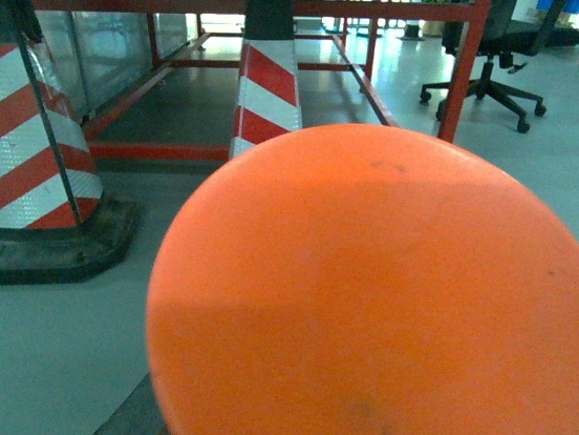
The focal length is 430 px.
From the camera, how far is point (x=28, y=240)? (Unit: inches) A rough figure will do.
39in or so.
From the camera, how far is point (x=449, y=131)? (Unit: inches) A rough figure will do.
51in or so.
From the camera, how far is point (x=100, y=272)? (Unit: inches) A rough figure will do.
40in or so.
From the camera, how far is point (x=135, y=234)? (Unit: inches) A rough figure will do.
46in or so.
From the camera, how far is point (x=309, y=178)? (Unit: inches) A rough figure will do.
3in or so.
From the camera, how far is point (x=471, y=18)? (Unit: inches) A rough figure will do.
44in or so.
